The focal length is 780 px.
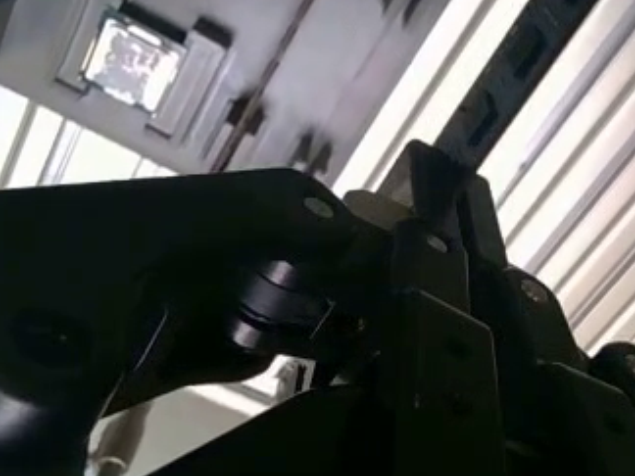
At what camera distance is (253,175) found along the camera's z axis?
0.373ft

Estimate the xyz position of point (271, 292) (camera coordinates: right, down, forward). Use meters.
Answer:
(-0.006, 0.007, 0.107)

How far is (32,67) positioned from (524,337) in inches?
12.29

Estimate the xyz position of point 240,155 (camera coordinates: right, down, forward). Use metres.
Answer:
(-0.034, -0.037, 0.352)

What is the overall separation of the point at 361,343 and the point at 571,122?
0.928 feet

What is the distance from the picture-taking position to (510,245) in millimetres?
394

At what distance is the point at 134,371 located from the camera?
93 millimetres

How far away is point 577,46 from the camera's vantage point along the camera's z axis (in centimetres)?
33.8

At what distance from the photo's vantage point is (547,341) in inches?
4.27

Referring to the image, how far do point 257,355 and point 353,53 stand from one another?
25.8cm

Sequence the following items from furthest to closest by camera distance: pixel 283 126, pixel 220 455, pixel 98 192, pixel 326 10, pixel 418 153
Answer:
pixel 283 126, pixel 326 10, pixel 418 153, pixel 98 192, pixel 220 455

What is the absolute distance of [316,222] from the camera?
0.366 ft

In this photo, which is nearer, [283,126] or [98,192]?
[98,192]

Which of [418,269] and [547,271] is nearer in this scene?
[418,269]

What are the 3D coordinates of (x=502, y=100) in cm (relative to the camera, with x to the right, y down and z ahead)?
(3.5, -2.6, 14.2)

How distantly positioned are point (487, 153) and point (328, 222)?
4.6 cm

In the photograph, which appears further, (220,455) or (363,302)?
(363,302)

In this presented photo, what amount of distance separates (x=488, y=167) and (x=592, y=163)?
0.167 feet

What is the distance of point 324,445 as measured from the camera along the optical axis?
8.0cm

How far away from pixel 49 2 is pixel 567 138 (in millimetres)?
240

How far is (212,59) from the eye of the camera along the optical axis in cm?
34.1

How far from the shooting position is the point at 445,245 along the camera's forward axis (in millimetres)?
121

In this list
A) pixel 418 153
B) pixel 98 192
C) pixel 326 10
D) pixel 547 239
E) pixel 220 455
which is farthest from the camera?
pixel 547 239
